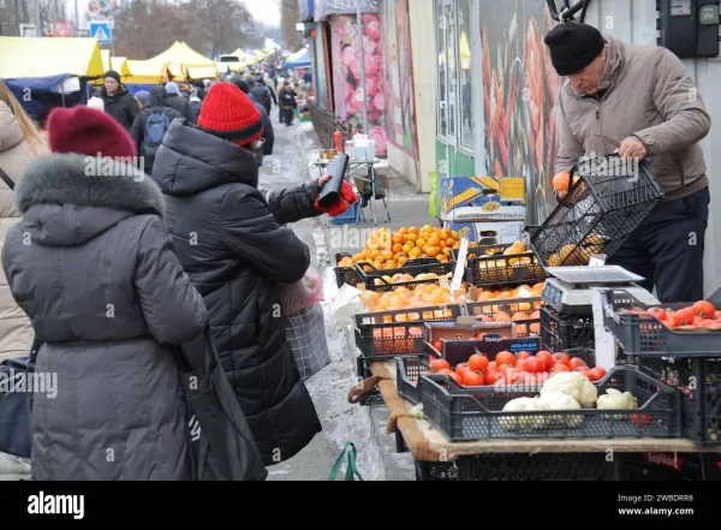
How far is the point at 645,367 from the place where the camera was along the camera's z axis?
4.17m

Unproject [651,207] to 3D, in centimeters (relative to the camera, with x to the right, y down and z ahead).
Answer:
(134, -27, 504)

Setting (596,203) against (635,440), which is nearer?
(635,440)

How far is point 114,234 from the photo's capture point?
12.6 feet

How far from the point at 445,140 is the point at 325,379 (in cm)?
697

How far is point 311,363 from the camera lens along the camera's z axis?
231 inches

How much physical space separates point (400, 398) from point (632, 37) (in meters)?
3.38

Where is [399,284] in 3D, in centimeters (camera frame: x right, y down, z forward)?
(26, 13, 719)

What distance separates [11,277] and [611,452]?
2236 mm

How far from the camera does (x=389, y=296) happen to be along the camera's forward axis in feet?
21.9

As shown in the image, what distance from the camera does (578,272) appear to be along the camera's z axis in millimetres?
4809

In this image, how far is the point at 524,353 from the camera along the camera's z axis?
475 centimetres

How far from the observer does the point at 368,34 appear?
25812mm

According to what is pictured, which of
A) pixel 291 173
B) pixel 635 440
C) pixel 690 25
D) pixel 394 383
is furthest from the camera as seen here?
pixel 291 173

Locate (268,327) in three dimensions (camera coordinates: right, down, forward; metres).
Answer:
(-0.44, 0.30, 5.24)

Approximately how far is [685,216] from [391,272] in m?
2.50

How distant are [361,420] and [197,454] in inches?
140

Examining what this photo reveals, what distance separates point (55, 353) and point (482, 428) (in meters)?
1.54

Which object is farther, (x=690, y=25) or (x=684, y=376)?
(x=690, y=25)

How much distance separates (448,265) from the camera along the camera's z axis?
7715 mm

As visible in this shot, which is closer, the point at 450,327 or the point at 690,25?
the point at 450,327

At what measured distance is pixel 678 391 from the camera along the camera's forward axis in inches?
150

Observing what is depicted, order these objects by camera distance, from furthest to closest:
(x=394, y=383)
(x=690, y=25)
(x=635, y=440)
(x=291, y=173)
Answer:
(x=291, y=173)
(x=690, y=25)
(x=394, y=383)
(x=635, y=440)
